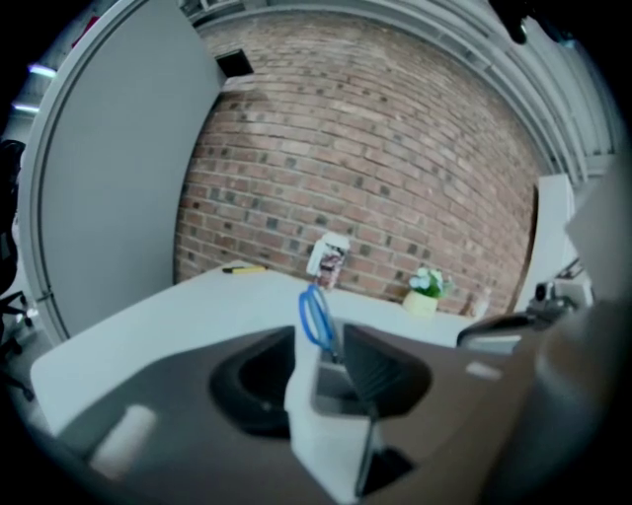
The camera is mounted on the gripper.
which nearer the spot at pixel 400,193 vs the spot at pixel 267,323:
the spot at pixel 267,323
distance camera to the spot at pixel 335,188:
493 mm
spatial distance the spot at pixel 335,188 to the spot at pixel 267,323:
456 mm
est. distance the spot at pixel 303,338 to the spot at pixel 289,233:
364 mm
farther item, the spot at pixel 289,233 vs the spot at pixel 225,300:
the spot at pixel 289,233
point-to-point distance the spot at pixel 321,229–the spot at pixel 225,300:
368 mm
